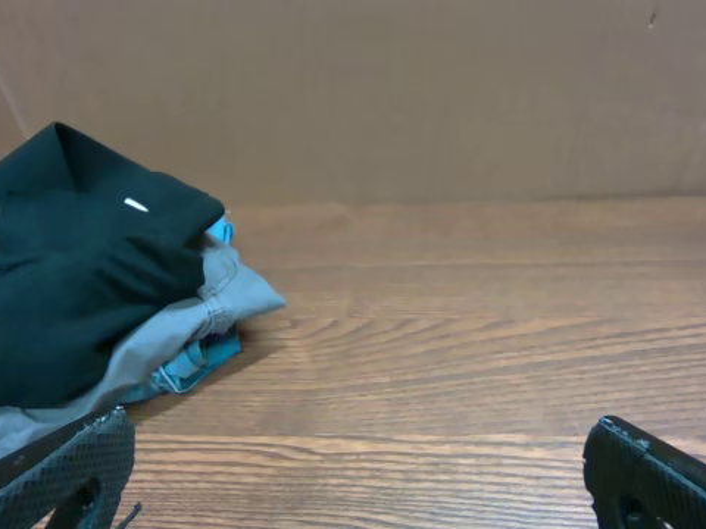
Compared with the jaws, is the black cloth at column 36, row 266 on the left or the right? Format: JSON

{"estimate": "left"}

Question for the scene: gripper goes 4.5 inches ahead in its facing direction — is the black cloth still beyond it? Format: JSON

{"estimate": true}

